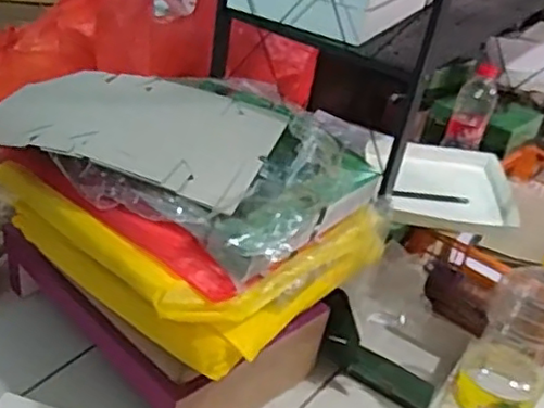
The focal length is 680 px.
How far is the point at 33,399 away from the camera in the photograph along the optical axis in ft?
3.015

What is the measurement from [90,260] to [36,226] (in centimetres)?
11.5

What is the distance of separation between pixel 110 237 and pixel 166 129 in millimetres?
184

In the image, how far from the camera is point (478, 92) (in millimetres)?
1298

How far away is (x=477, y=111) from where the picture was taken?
132.3 cm

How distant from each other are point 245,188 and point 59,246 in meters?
0.270

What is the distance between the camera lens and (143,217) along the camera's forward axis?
79.0 centimetres

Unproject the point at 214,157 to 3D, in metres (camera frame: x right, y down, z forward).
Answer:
(-0.076, -0.059, 0.880)

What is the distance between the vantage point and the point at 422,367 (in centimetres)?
112.7

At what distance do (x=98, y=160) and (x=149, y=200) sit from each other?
0.080m

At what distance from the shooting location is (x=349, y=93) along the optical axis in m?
1.648

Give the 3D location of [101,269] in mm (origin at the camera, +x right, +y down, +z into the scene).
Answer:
(-219, 85, 856)

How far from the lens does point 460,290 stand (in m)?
1.200

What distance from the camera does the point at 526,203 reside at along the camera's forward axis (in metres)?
1.282

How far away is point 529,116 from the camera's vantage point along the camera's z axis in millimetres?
1473

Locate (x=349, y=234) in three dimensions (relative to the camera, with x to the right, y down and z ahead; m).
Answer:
(0.096, 0.042, 0.950)
